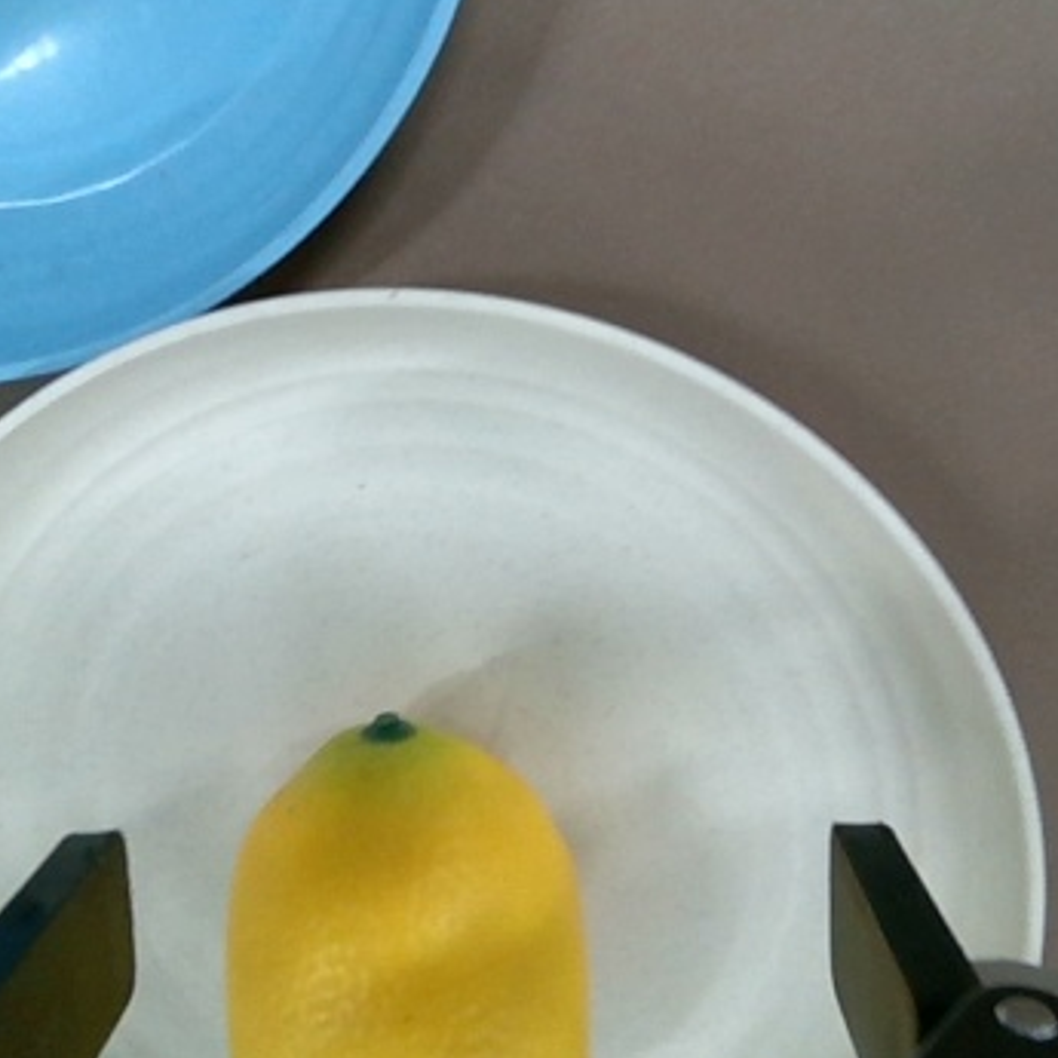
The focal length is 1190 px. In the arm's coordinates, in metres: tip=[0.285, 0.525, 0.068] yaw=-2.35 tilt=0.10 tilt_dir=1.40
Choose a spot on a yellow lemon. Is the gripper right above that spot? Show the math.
Yellow lemon: at (406, 949)
Where the gripper would land: (524, 678)
Error right in the picture ~ -0.012 m
Error up in the picture ~ -0.020 m
Picture right, in the arm's axes = (cos(yaw), sin(yaw)) = (cos(-2.35), sin(-2.35)) = (-0.703, -0.711)
Picture up, in the arm's axes = (-sin(yaw), cos(yaw)) = (0.711, -0.703)
Move = error right * picture right + error up * picture up = -0.012 * (-0.703, -0.711) + (-0.020) * (0.711, -0.703) = (-0.006, 0.023) m
New position = tip + move = (0.285, 0.525) + (-0.006, 0.023) = (0.279, 0.548) m
Distance to move = sqrt((-0.006)**2 + 0.023**2) = 0.024 m
Lined up (within 0.02 m)? 0.024 >= 0.02, so no
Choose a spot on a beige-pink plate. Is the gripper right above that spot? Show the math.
Beige-pink plate: at (645, 504)
Where the gripper would land: (524, 678)
Error right in the picture ~ 0.023 m
Error up in the picture ~ 0.035 m
Picture right, in the arm's axes = (cos(yaw), sin(yaw)) = (cos(-2.35), sin(-2.35)) = (-0.703, -0.711)
Picture up, in the arm's axes = (-sin(yaw), cos(yaw)) = (0.711, -0.703)
Move = error right * picture right + error up * picture up = 0.023 * (-0.703, -0.711) + 0.035 * (0.711, -0.703) = (0.009, -0.041) m
New position = tip + move = (0.285, 0.525) + (0.009, -0.041) = (0.294, 0.484) m
Distance to move = sqrt(0.009**2 + (-0.041)**2) = 0.042 m
Lined up (within 0.02 m)? 0.042 >= 0.02, so no
